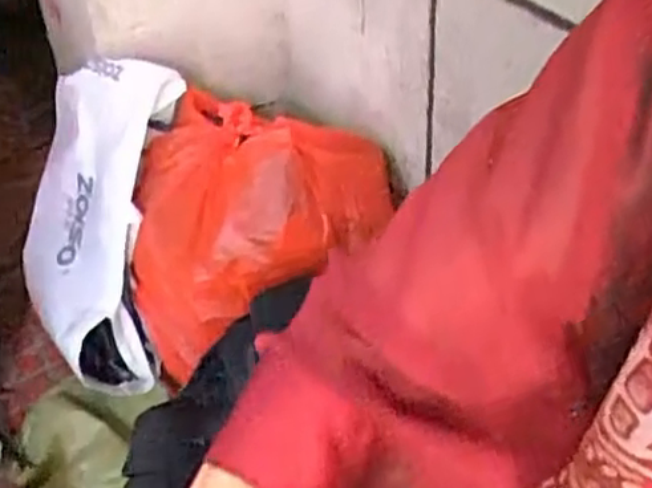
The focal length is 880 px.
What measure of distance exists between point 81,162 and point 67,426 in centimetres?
28.1

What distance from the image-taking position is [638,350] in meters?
0.272

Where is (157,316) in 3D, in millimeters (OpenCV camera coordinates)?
(-177, 76, 914)

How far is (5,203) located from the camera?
1.095 metres

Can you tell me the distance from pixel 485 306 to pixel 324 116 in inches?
27.63

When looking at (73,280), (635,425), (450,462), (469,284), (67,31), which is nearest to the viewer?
(635,425)

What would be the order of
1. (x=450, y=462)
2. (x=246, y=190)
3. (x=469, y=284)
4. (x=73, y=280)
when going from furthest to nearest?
(x=73, y=280) > (x=246, y=190) > (x=450, y=462) > (x=469, y=284)

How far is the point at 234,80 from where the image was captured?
1.144 m

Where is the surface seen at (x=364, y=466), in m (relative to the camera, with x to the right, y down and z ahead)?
(0.016, 0.095, 0.374)

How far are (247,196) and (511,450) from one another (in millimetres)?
492

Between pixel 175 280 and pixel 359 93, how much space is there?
311 millimetres

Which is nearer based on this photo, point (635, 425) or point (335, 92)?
point (635, 425)

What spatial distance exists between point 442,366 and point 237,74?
0.837m

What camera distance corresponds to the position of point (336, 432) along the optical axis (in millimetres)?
367

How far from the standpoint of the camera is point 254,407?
370 millimetres

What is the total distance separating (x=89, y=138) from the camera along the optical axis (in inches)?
36.37

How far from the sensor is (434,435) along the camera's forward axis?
14.81 inches

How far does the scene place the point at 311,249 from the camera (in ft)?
2.827

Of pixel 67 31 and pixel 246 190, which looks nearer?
pixel 246 190

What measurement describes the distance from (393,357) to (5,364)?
2.524 ft

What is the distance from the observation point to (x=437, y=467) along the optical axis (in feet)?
1.249

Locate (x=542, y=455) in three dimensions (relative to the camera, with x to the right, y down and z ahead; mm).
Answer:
(94, 92, 385)
